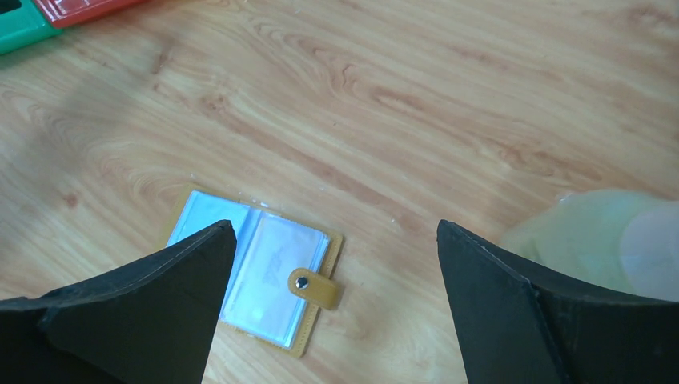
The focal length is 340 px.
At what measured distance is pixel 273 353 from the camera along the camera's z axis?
27.4 centimetres

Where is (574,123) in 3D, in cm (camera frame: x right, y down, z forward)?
(21.2, -5.9, 30.2)

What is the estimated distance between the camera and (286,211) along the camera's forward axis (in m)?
0.308

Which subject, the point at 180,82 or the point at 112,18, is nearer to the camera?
the point at 180,82

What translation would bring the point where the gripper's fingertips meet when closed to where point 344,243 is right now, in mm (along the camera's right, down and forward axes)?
(13, 28, 144)

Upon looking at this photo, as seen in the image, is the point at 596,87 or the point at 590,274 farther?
the point at 596,87

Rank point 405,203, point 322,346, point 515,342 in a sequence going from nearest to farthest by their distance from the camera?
point 515,342, point 322,346, point 405,203

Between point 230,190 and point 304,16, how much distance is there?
8.11 inches

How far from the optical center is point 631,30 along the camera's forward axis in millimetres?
323

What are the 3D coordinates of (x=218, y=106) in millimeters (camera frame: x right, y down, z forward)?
(-119, -85, 349)

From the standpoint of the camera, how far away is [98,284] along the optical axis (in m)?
0.081

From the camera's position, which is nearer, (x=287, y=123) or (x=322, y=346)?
(x=322, y=346)

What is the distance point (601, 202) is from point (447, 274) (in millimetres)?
92

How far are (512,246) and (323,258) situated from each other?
142 millimetres

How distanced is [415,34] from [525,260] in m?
0.310

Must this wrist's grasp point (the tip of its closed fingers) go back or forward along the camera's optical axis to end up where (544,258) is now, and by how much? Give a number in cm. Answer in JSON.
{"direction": "forward", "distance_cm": 3.8}

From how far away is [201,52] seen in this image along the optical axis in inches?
14.67

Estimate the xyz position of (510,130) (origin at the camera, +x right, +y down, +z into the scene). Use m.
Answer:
(0.157, -0.053, 0.307)

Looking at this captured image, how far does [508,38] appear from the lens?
33.5 cm

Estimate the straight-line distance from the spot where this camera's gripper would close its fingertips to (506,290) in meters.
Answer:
0.079

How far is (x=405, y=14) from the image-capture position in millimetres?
357

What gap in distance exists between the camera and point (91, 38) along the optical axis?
397mm

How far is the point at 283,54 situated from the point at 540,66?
253 mm

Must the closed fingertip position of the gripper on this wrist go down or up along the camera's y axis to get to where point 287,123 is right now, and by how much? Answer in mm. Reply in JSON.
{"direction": "up", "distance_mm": 83}

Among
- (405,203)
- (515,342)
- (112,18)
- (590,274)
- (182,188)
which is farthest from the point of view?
(112,18)

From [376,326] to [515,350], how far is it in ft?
0.651

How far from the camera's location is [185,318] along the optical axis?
10.3cm
